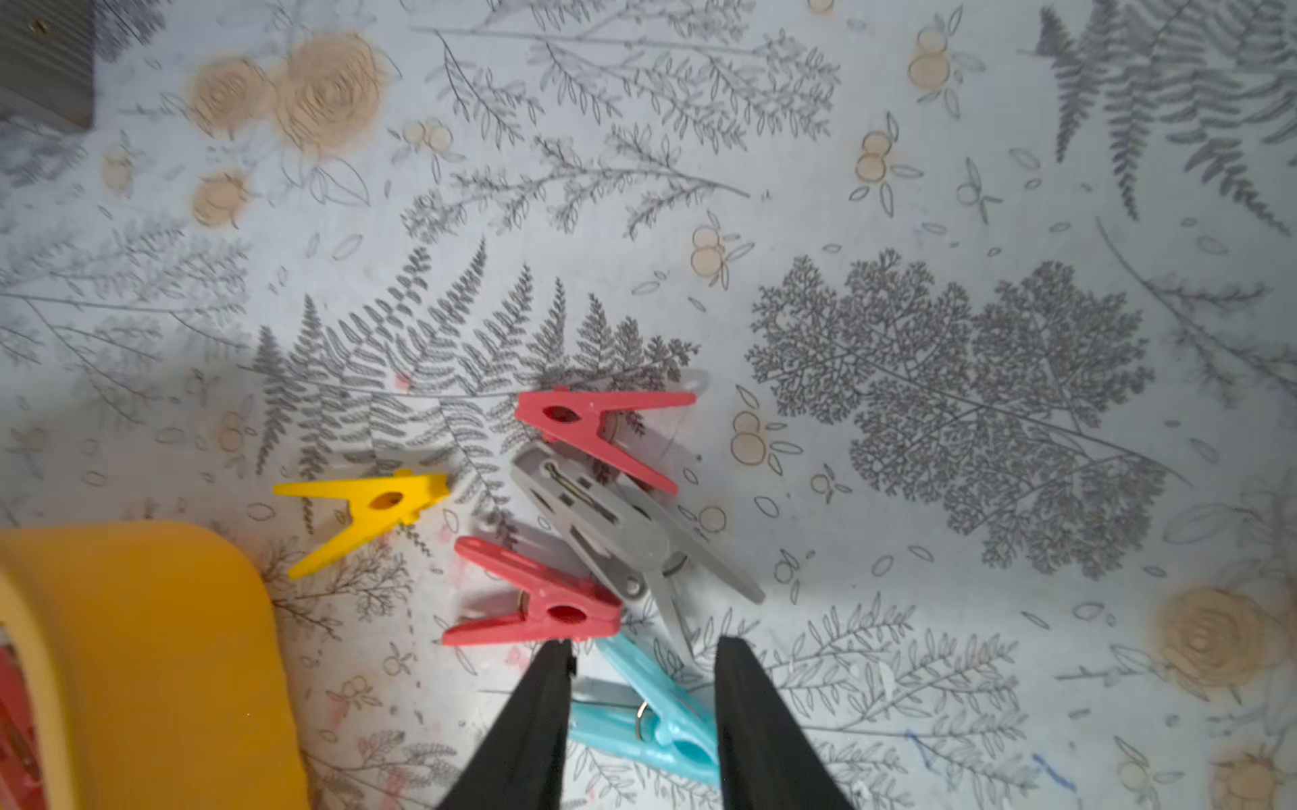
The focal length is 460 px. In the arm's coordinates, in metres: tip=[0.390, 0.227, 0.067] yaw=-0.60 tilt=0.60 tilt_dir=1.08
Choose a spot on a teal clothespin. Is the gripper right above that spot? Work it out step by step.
Teal clothespin: pixel (660, 717)
Spot straight below the gripper: (655, 603)
Offset right in the image ≈ 0.002 m
Offset up in the image ≈ -0.029 m
Image right, in the arm's axes = (cos(yaw), sin(yaw)) = (cos(-0.60), sin(-0.60)) = (0.825, -0.565)
Image up, in the arm's axes = (-sin(yaw), cos(yaw)) = (0.565, 0.825)
Move = offset right × image right + offset up × image up = 0.002 × (0.825, -0.565) + (-0.029) × (0.565, 0.825) = (-0.015, -0.025) m
New position = tip + move = (0.390, 0.227) + (-0.015, -0.025) = (0.375, 0.202) m
Length of the move = √((-0.015)² + (-0.025)²) = 0.029 m
Lined up (within 0.02 m)? 0.029 ≥ 0.02, so no
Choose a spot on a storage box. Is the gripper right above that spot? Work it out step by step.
Storage box: pixel (140, 632)
Spot straight below the gripper: (655, 603)
Offset right in the image ≈ -0.125 m
Offset up in the image ≈ 0.000 m
Image right, in the arm's axes = (cos(yaw), sin(yaw)) = (cos(-0.60), sin(-0.60)) = (0.825, -0.565)
Image up, in the arm's axes = (-sin(yaw), cos(yaw)) = (0.565, 0.825)
Move = offset right × image right + offset up × image up = -0.125 × (0.825, -0.565) + 0.000 × (0.565, 0.825) = (-0.103, 0.071) m
New position = tip + move = (0.390, 0.227) + (-0.103, 0.071) = (0.287, 0.298) m
Length of the move = √((-0.103)² + 0.071²) = 0.125 m
Lined up (within 0.02 m)? 0.125 ≥ 0.02, so no
